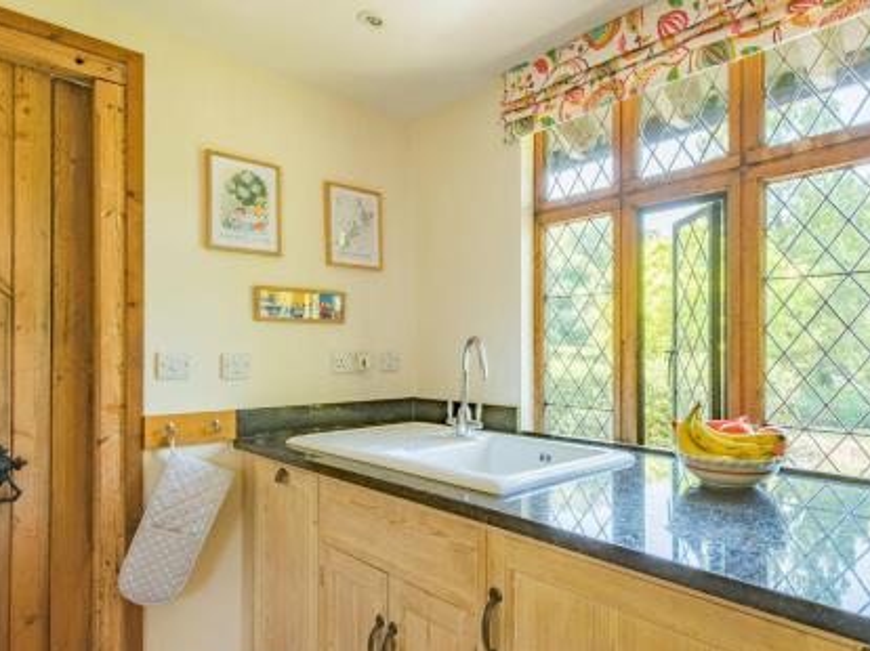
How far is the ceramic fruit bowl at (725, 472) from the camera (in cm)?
122.9
